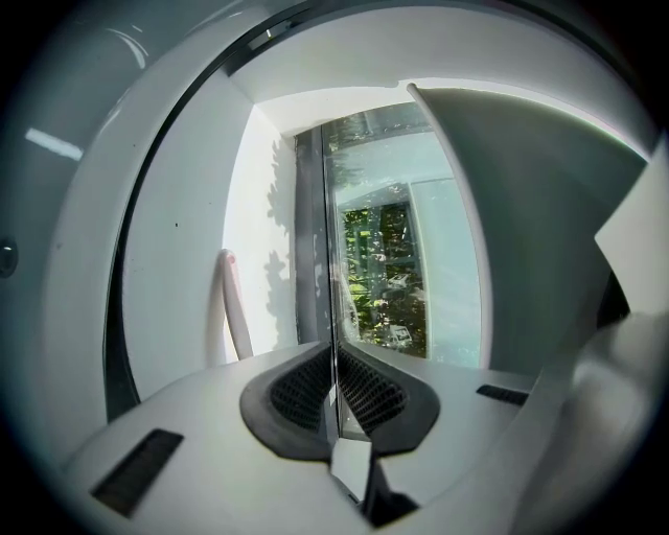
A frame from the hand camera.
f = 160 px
Which one is less deep in the scene, the handle @ (232, 315) or pixel (250, 150)?
Answer:
The handle @ (232, 315)
Which has more distance from the camera: pixel (266, 262) or pixel (422, 169)?
Answer:
Pixel (422, 169)
Distance from camera: which is greater, pixel (382, 149) or pixel (190, 228)?
Answer:
Pixel (382, 149)
Depth reading at pixel (416, 295)?
Answer:
37.2 centimeters
Pixel (451, 306) — depth?
Answer:
34.3 centimeters
Measure the straight-line distance from the handle @ (232, 315) to pixel (422, 169).
Answer:
61.5 centimeters
